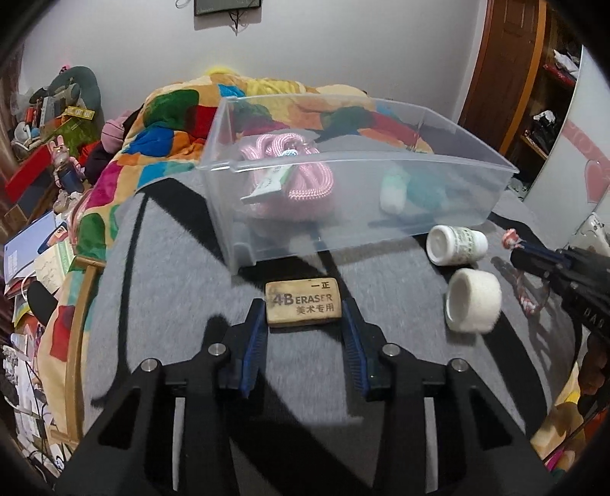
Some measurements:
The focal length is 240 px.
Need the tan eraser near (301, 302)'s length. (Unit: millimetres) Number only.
39
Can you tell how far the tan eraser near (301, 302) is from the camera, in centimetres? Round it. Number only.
12
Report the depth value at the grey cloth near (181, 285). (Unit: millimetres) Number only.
136
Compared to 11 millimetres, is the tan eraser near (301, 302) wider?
yep
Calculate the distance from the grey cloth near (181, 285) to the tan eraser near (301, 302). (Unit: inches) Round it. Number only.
3
